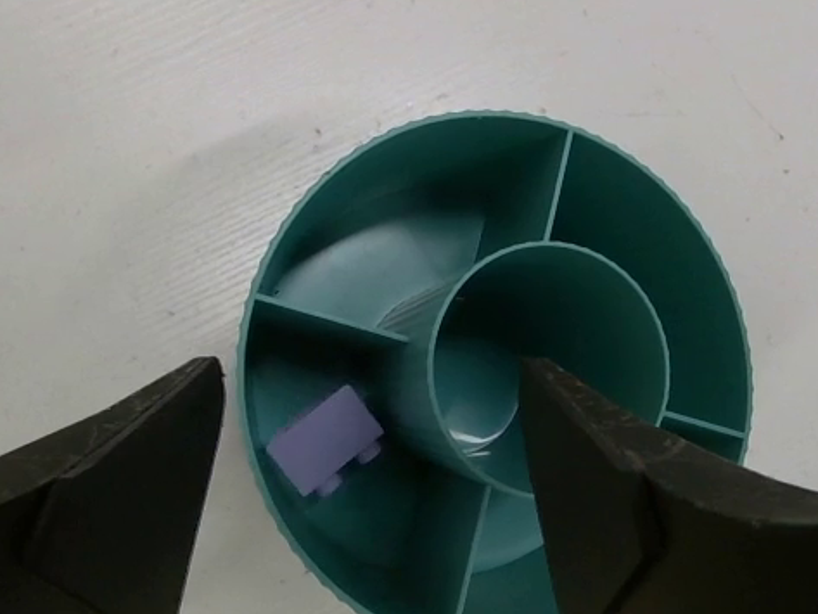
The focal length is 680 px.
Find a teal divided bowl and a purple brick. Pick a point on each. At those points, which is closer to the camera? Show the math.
Teal divided bowl: pixel (478, 241), depth: about 26.5 cm
Purple brick: pixel (339, 431), depth: about 20.7 cm
Compare the depths: 20.7 < 26.5
Closer: purple brick
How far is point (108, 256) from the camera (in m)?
0.26
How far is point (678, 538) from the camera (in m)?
0.07
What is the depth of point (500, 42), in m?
0.30
